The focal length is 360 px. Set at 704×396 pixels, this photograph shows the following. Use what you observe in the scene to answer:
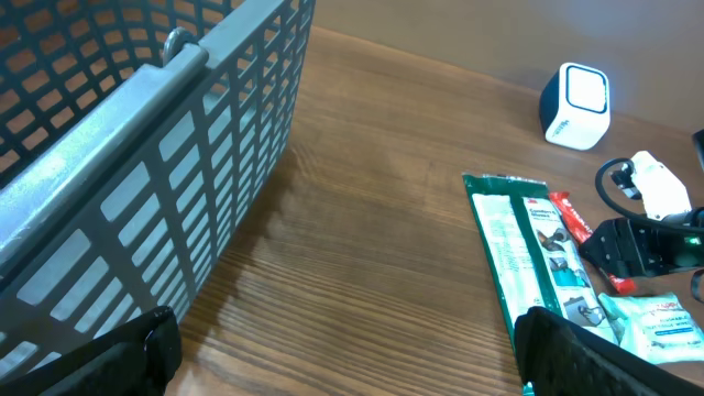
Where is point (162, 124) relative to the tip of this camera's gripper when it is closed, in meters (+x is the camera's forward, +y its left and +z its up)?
(0.058, 0.081, 0.066)

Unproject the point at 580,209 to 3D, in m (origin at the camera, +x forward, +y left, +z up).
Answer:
(0.524, -0.336, -0.016)

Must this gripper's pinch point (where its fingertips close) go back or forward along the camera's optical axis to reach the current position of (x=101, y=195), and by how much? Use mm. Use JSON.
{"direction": "forward", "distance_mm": 41}

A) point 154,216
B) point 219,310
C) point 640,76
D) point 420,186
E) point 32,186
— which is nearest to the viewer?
point 32,186

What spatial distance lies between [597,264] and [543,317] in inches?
17.21

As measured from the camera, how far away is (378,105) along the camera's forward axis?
1.914 ft

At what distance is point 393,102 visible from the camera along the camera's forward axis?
1.948 feet

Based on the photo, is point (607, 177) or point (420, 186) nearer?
point (420, 186)

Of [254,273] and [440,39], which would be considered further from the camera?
[440,39]

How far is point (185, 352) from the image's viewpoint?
325 millimetres

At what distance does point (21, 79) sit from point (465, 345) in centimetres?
47.5

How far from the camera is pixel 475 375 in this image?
35.9 cm

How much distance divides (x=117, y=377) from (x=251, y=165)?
266mm

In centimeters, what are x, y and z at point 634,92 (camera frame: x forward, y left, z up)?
(66.6, -53.0, 20.0)

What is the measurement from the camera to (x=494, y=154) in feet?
1.841

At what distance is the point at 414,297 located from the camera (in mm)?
397

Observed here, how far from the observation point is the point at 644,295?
45.3cm

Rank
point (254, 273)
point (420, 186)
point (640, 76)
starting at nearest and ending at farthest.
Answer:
point (254, 273) → point (420, 186) → point (640, 76)

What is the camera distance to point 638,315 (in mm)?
409

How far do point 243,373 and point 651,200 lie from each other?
1.518 ft

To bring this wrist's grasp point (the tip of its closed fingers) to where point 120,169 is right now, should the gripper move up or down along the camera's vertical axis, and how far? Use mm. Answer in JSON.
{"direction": "up", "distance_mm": 45}

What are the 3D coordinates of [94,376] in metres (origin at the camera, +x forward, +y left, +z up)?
(0.066, 0.049, -0.033)

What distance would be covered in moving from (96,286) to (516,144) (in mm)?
587

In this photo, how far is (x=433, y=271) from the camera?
0.421 m

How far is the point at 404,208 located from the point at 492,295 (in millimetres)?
148

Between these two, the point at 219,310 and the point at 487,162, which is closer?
the point at 219,310

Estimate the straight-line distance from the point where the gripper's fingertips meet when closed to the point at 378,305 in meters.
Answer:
0.302
